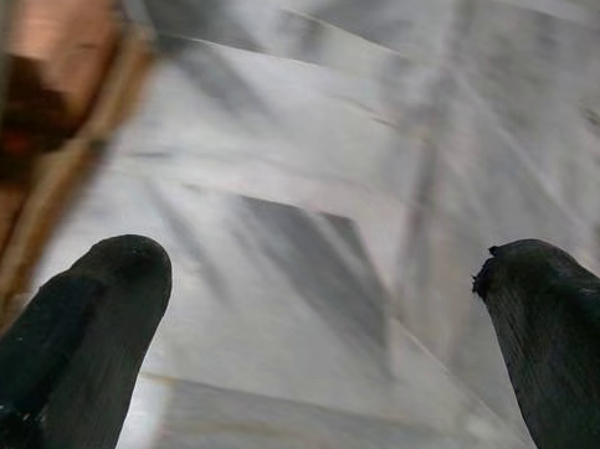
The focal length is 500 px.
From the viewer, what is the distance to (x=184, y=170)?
846 millimetres

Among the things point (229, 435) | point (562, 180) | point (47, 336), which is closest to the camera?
point (47, 336)

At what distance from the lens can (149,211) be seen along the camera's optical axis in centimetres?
81.3

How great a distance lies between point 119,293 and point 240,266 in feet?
2.386

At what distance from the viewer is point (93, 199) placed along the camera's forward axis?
811mm

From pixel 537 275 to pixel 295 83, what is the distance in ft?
2.961

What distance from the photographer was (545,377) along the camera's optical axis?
0.272ft

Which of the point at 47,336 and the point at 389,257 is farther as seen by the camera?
the point at 389,257

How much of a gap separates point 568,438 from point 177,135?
0.853 m

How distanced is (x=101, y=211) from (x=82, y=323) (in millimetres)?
798

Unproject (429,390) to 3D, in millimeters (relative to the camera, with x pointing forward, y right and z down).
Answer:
(763, 194, 251)

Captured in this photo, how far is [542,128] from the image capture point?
39.04 inches

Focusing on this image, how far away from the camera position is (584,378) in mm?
73

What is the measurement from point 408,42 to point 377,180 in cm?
33.1

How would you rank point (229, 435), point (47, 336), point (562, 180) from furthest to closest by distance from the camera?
point (562, 180) > point (229, 435) > point (47, 336)

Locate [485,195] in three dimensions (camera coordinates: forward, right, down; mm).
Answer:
(911, 329, -52)

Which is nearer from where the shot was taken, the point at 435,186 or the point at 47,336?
the point at 47,336

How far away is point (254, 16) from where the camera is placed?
39.10 inches

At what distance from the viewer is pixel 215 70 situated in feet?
3.048

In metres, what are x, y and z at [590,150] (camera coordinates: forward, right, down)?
(0.988, 0.559, -0.142)

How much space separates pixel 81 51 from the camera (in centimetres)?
76.2

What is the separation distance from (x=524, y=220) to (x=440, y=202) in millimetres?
155
